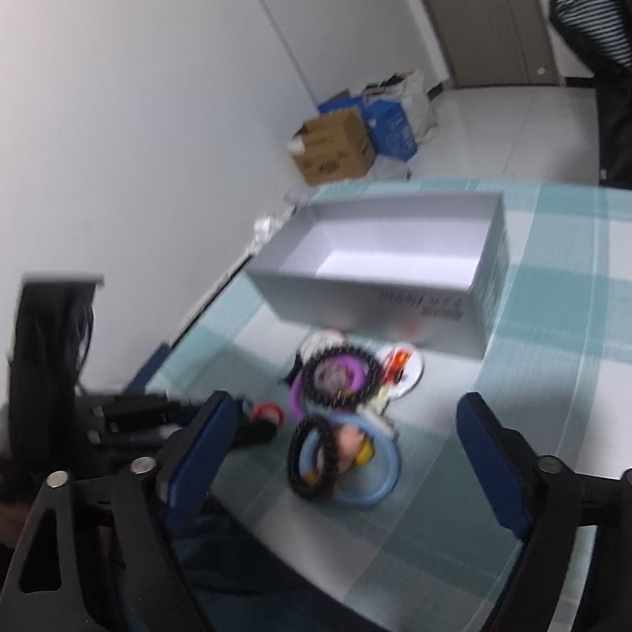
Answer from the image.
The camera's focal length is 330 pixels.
[request] the round badge at pixel (400, 360) how wide
Roughly is fine.
[reply] 26mm.
[request] Would you say the grey box or the round badge at pixel (400, 360) is farther from the camera?
[reply] The grey box.
